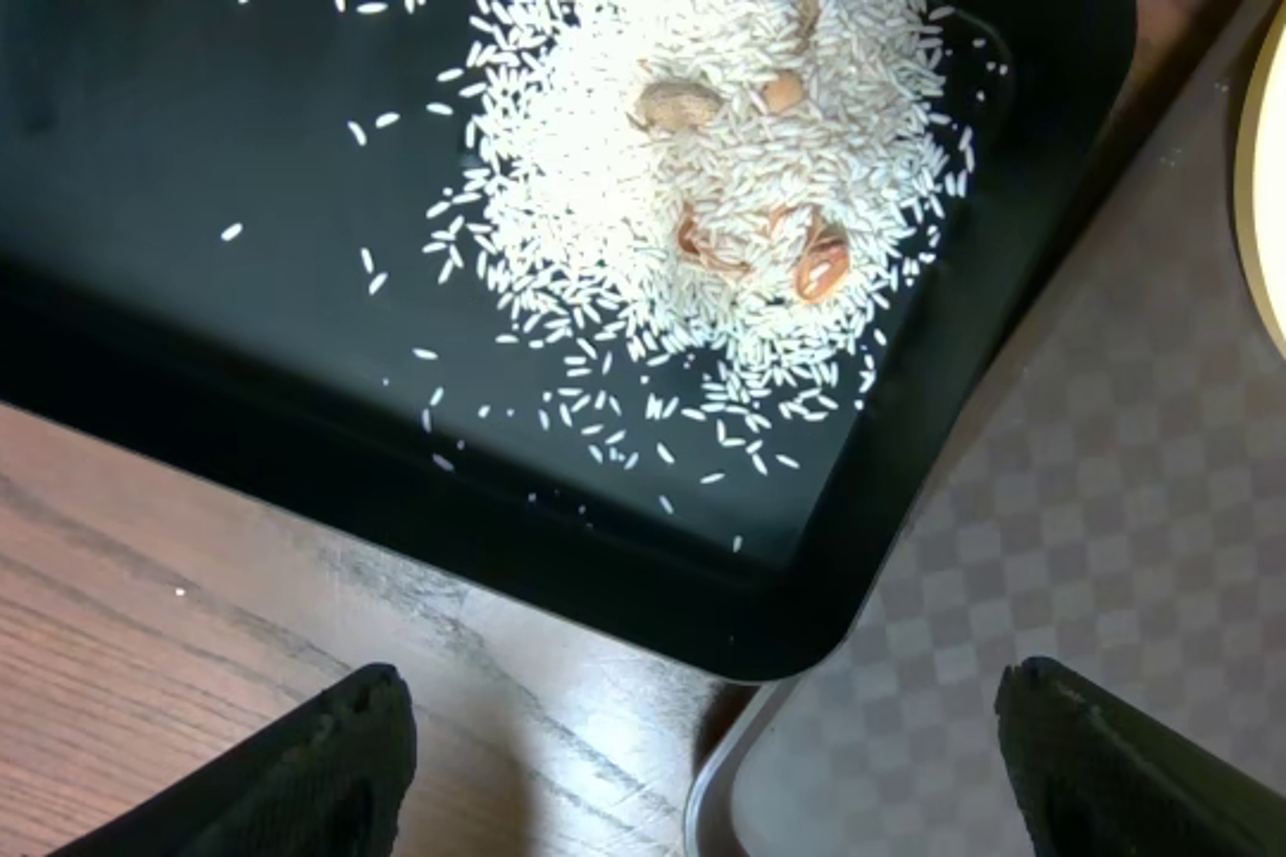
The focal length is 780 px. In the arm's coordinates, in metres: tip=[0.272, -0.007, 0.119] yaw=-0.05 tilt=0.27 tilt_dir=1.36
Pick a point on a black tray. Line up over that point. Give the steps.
Black tray: at (141, 117)
Spot straight below the gripper: (677, 467)
Error right in the picture ≈ -0.138 m
Error up in the picture ≈ 0.091 m
Picture right, in the arm's axes = (cos(yaw), sin(yaw)) = (cos(-0.05), sin(-0.05)) = (0.999, -0.050)
Picture up, in the arm's axes = (-sin(yaw), cos(yaw)) = (0.050, 0.999)
Move = error right · picture right + error up · picture up = -0.138 · (0.999, -0.050) + 0.091 · (0.050, 0.999) = (-0.133, 0.098) m
Goal = tip + move = (0.272, -0.007) + (-0.133, 0.098) = (0.139, 0.091) m
Length of the move = √((-0.133)² + 0.098²) = 0.165 m
Lined up before moving (within 0.02 m)? 0.165 ≥ 0.02, so no
